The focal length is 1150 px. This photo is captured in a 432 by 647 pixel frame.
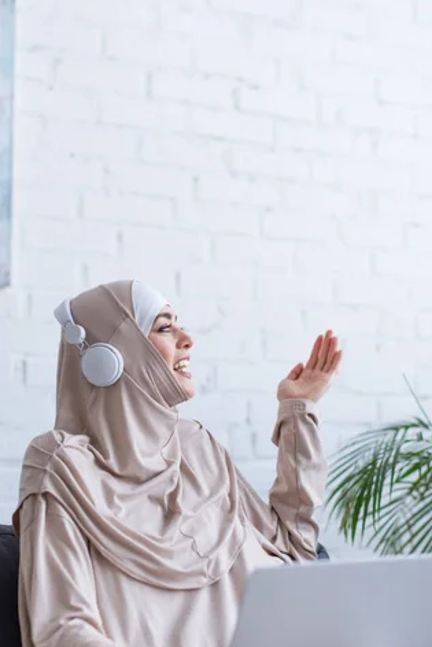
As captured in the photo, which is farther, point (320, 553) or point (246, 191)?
point (246, 191)

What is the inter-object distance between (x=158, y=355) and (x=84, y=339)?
0.45 feet

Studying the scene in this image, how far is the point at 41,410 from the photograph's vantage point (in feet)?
8.47

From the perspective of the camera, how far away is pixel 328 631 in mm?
1501

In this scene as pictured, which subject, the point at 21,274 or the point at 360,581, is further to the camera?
the point at 21,274

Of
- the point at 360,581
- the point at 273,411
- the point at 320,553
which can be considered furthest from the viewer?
the point at 273,411

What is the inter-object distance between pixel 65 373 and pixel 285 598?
0.79 metres

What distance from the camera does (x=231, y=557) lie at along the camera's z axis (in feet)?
6.64

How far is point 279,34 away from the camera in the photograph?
291 cm

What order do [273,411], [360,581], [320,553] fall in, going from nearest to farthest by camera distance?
[360,581] < [320,553] < [273,411]

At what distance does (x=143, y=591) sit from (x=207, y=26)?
149 centimetres

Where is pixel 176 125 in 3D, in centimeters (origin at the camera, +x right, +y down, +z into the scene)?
(-10, -47, 276)

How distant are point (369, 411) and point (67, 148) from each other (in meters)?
1.03

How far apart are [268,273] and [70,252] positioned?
0.52m

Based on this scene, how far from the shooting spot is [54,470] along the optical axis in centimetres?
190

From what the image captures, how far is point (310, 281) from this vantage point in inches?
115

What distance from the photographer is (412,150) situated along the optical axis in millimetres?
3073

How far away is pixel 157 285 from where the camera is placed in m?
2.72

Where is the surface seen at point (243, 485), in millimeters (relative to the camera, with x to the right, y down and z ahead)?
(54, 321, 2276)

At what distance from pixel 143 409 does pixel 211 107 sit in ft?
3.35

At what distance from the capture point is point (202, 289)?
2778 mm

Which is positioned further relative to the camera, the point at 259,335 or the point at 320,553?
the point at 259,335

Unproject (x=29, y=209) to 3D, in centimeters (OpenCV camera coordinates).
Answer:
(-42, -26, 259)
